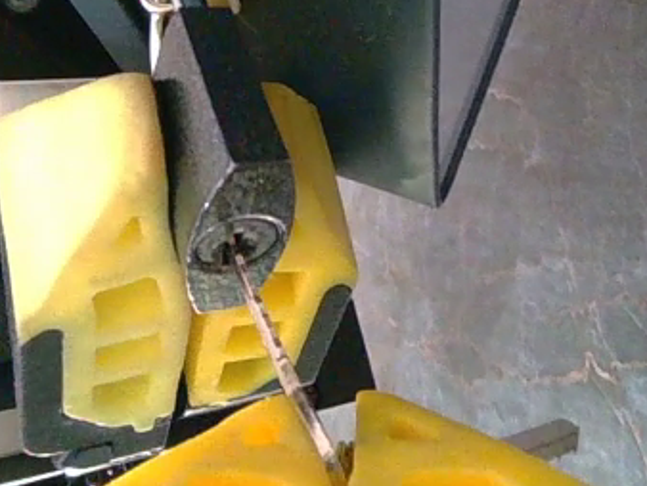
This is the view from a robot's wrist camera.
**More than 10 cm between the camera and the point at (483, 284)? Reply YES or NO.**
YES

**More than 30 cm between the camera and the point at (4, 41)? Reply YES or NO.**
NO

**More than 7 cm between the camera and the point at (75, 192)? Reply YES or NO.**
YES

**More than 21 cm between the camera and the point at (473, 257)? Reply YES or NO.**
YES

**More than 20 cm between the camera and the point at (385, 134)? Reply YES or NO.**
NO

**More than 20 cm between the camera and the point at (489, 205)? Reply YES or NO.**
YES

